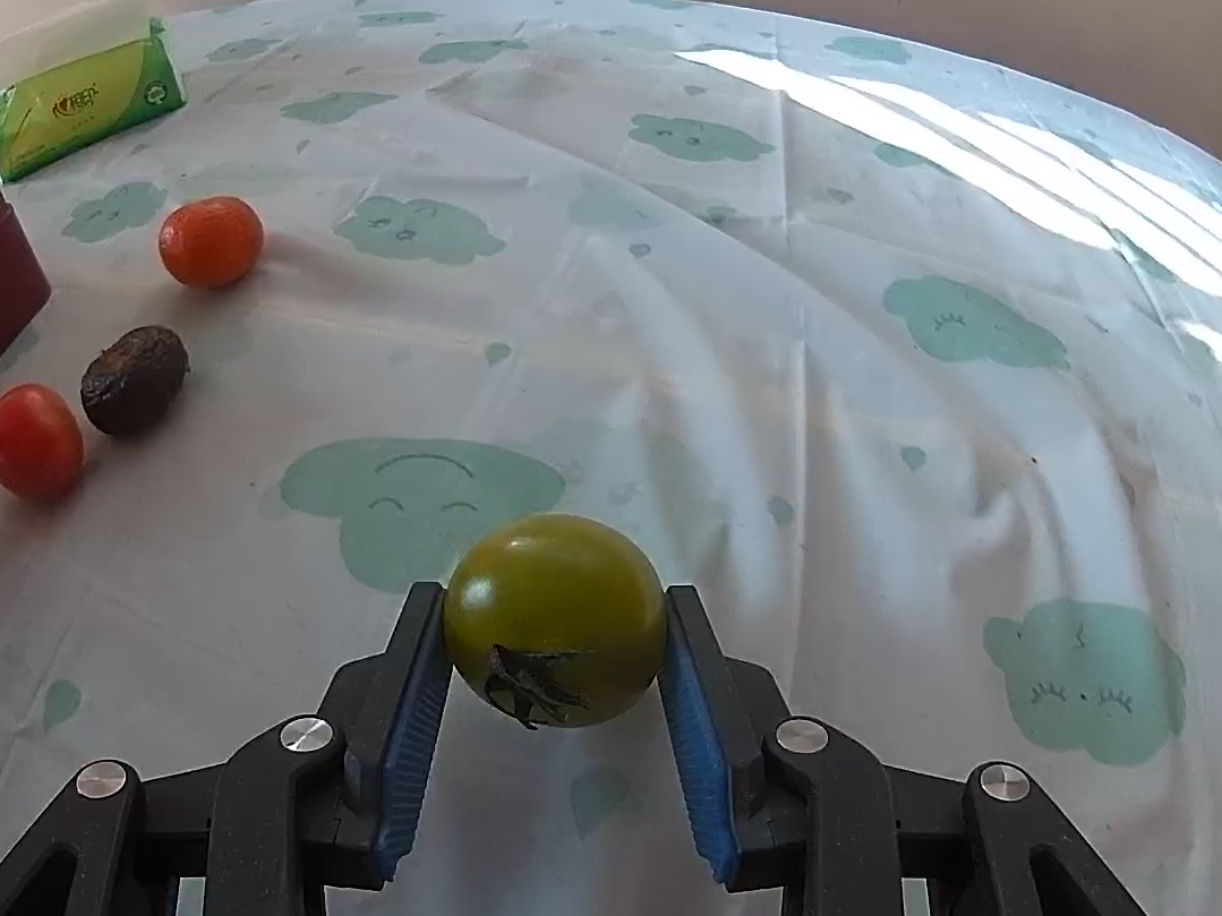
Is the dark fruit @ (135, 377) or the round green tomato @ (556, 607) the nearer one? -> the round green tomato
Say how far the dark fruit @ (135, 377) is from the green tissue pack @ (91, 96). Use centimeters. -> 29.1cm
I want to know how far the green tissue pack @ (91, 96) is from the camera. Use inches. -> 12.7in
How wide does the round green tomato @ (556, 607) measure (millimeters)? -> 35mm
